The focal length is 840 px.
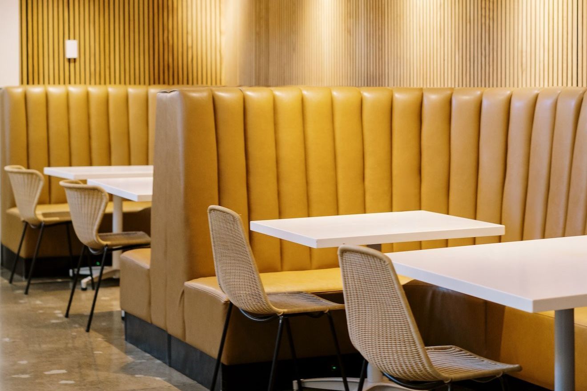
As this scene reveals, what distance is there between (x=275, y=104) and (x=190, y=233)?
85 cm

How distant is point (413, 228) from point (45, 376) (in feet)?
6.46

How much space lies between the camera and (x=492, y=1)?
454 centimetres

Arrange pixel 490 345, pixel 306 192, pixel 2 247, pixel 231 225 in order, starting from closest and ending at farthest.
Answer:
1. pixel 231 225
2. pixel 490 345
3. pixel 306 192
4. pixel 2 247

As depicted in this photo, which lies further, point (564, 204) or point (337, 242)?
point (564, 204)

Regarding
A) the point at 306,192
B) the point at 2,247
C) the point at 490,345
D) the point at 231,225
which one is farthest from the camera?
the point at 2,247

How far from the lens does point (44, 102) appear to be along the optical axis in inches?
272

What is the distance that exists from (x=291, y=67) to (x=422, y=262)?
4.26 metres

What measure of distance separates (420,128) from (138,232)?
2.04m

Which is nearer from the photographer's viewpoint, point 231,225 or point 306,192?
point 231,225

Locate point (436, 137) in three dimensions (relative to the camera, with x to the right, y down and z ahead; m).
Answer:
(0.78, -0.32, 4.58)

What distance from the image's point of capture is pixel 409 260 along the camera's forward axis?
273 centimetres

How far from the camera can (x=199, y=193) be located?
4.15 meters

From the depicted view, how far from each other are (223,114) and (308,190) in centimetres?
62

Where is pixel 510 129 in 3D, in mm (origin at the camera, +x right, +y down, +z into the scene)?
(1107, -334, 4293)

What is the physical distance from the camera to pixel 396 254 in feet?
9.43

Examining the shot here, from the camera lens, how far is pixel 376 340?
247cm

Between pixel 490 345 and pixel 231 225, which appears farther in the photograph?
pixel 490 345

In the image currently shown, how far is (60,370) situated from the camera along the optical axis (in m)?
4.20

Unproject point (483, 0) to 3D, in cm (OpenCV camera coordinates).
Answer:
(104, -106, 460)

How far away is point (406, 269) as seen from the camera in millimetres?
2645

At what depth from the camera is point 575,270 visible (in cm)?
256

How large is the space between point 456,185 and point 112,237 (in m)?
2.18
